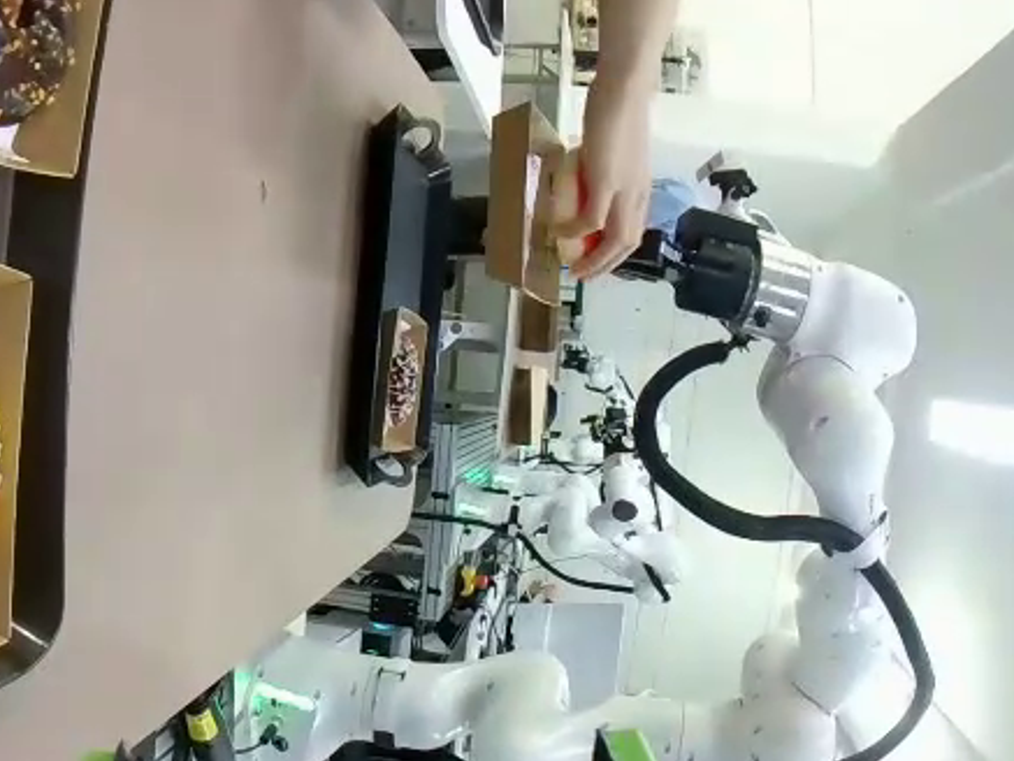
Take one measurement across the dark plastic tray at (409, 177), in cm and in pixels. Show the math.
True span ≈ 40.2 cm
Edge pixels: (384, 480), (413, 117)
Span in pixels = √((413 − 384)² + (480 − 117)²) = 364 px
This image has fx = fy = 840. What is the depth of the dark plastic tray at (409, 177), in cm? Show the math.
Distance = focal length × true span / span in pixels = 840 × 40.2 / 364 = 92.8 cm
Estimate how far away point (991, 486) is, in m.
2.549
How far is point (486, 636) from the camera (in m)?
3.028
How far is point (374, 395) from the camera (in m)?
0.817
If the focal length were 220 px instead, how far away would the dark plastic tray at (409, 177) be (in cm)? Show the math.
Distance = focal length × true span / span in pixels = 220 × 40.2 / 364 = 24.3 cm
